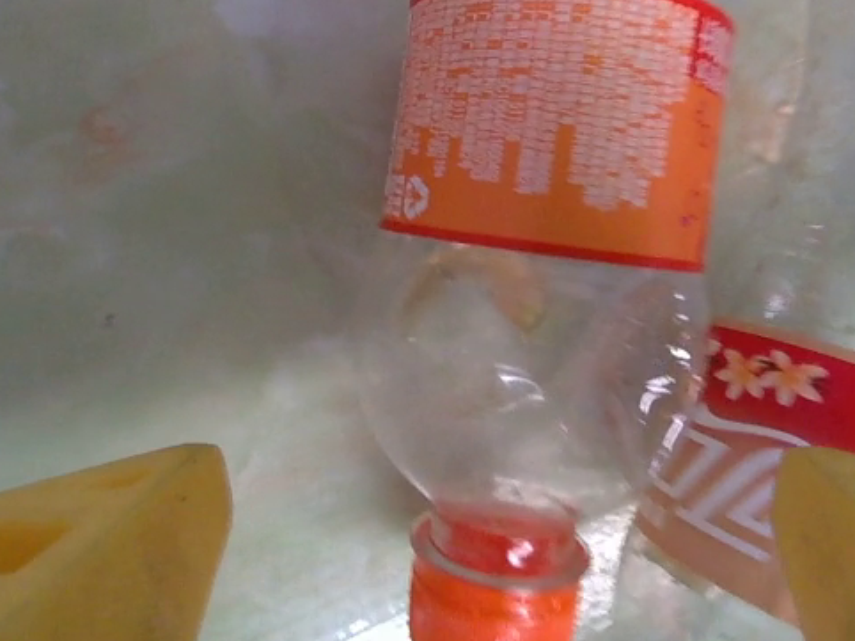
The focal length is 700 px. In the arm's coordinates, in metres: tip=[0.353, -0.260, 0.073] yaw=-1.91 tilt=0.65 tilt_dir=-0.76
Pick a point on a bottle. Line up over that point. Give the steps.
Bottle: at (533, 313)
Where the gripper would land: (481, 424)
Offset right in the image ≈ 0.006 m
Offset up in the image ≈ 0.017 m
Image right, in the arm's axes = (cos(yaw), sin(yaw)) = (cos(-1.91), sin(-1.91)) = (-0.333, -0.943)
Image up, in the arm's axes = (-sin(yaw), cos(yaw)) = (0.943, -0.333)
Move = offset right × image right + offset up × image up = 0.006 × (-0.333, -0.943) + 0.017 × (0.943, -0.333) = (0.014, -0.011) m
New position = tip + move = (0.353, -0.260) + (0.014, -0.011) = (0.367, -0.271) m
Length of the move = √(0.014² + (-0.011)²) = 0.018 m
Lined up before moving (within 0.02 m)? 0.018 < 0.02, so yes
